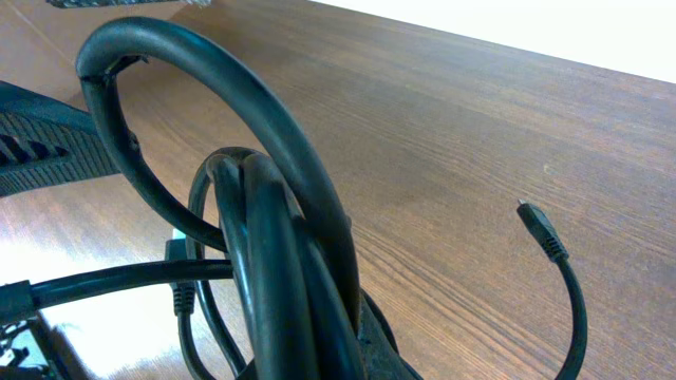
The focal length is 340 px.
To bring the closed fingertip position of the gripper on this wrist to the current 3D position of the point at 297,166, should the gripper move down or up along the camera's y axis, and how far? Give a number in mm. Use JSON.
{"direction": "up", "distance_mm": 39}

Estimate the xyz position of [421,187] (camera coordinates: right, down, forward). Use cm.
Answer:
(11.4, -0.1, 45.1)

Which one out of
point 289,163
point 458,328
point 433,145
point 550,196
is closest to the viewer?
point 289,163

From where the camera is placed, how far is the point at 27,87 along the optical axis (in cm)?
70.4

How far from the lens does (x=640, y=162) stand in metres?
0.40

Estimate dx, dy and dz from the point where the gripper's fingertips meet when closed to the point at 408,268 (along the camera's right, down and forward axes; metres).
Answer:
(0.085, 0.059, 0.305)

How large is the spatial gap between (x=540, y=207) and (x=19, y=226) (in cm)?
81.8

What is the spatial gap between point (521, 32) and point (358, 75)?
25.8 cm

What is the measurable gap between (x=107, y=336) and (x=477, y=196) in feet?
1.68

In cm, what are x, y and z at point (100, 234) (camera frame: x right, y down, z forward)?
(-37.2, 7.4, 53.9)

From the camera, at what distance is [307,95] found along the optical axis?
595mm

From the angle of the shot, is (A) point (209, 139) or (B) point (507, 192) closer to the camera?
(B) point (507, 192)

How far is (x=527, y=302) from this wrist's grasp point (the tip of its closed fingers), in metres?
0.34

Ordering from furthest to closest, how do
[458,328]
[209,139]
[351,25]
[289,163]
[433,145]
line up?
[351,25] > [209,139] > [433,145] > [458,328] > [289,163]

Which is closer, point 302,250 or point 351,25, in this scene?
point 302,250

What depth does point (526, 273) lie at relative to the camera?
1.204 feet

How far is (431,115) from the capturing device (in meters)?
0.51

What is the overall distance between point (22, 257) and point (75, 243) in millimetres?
100

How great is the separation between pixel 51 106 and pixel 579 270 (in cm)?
43.9

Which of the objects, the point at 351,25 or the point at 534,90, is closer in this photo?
the point at 534,90

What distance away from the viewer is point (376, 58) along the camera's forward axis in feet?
1.98

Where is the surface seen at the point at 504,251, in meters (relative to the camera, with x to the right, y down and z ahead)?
(0.190, 0.072, 0.384)

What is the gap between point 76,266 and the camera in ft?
1.70

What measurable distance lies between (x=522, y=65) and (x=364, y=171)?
0.964 feet

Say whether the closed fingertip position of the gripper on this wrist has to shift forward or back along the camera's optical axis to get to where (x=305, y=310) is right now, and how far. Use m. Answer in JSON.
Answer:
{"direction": "back", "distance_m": 0.038}

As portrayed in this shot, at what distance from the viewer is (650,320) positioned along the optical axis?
0.32 m

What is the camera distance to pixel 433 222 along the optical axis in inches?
16.62
